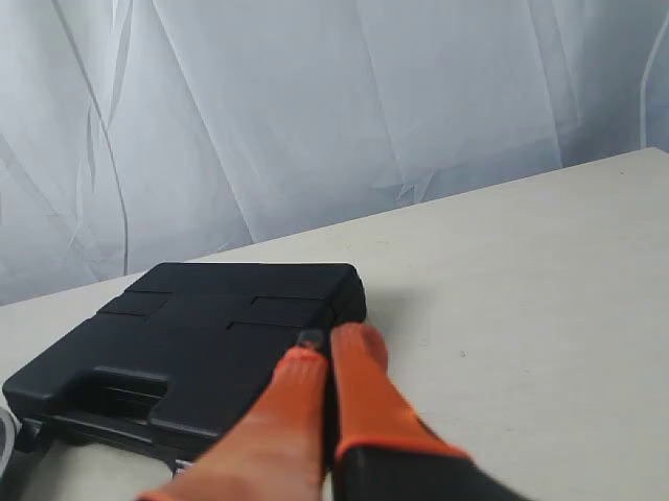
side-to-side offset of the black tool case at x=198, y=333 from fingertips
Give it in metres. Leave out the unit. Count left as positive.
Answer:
0.105
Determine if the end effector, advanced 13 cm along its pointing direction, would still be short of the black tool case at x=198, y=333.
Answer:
yes
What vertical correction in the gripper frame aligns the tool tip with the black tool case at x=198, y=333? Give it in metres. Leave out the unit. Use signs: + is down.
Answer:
0.151
